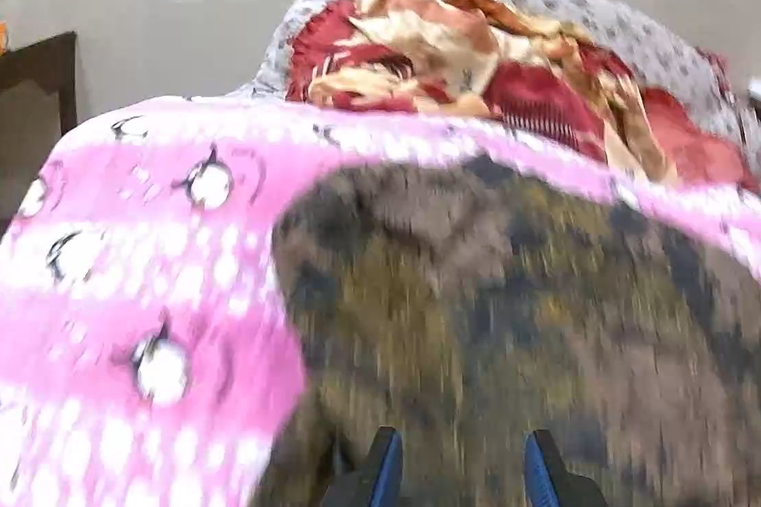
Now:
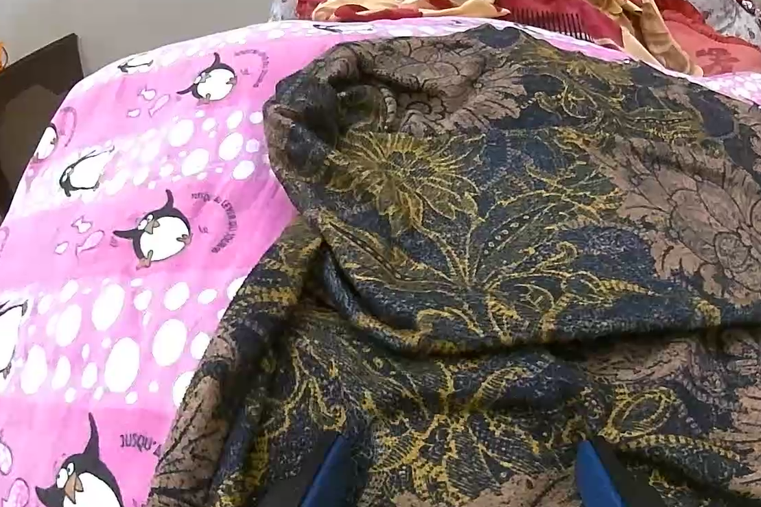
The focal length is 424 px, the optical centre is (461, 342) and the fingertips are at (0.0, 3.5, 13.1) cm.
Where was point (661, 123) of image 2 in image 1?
[631, 280]
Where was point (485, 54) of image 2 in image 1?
[477, 193]
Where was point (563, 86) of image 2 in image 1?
[546, 239]
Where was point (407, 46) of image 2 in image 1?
[404, 182]
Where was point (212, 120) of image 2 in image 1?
[207, 232]
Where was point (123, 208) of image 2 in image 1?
[118, 319]
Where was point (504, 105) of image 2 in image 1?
[490, 264]
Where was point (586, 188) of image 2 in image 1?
[558, 373]
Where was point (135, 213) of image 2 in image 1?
[133, 329]
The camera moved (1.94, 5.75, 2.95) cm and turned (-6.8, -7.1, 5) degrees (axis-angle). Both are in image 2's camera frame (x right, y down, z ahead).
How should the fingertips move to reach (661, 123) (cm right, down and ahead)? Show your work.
Match in image 1: (631, 280)
Lens distortion: too large to triangulate
Depth by eye ≈ 22.8 cm
Right of the camera ≈ 13.1 cm
Down from the camera ≈ -14.4 cm
From the fingertips = (right, down, depth) - fingertips = (13.1, -14.4, 22.8) - (0.0, 3.5, 13.1) = (13.1, -17.9, 9.7) cm
Is that point where the fingertips would close? no
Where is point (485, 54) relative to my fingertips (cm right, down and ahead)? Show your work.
Match in image 1: (477, 193)
Lens distortion: too large to triangulate
Depth by eye ≈ 24.1 cm
Right of the camera ≈ 1.6 cm
Down from the camera ≈ -19.7 cm
From the fingertips = (right, down, depth) - fingertips = (1.6, -19.7, 24.1) - (0.0, 3.5, 13.1) = (1.6, -23.2, 11.0) cm
Is that point where the fingertips would close? no
